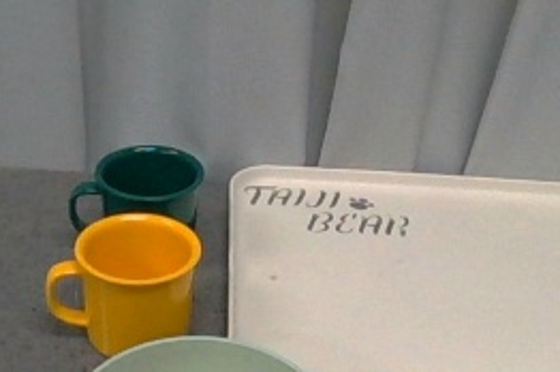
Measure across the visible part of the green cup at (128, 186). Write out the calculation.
True span ≈ 9.0 cm
Endpoints: (72, 189), (198, 184)
Span in the image = √((198 - 72)² + (189 - 184)²) = 126 px
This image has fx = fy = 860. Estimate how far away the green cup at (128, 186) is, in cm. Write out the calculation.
Depth = focal length · true span / span in the image = 860 · 9.0 / 126 = 61.4 cm
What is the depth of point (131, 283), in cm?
49.7
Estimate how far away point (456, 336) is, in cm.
57.7
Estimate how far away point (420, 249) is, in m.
0.669
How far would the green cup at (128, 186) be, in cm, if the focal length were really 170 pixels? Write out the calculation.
Depth = focal length · true span / span in the image = 170 · 9.0 / 126 = 12.1 cm
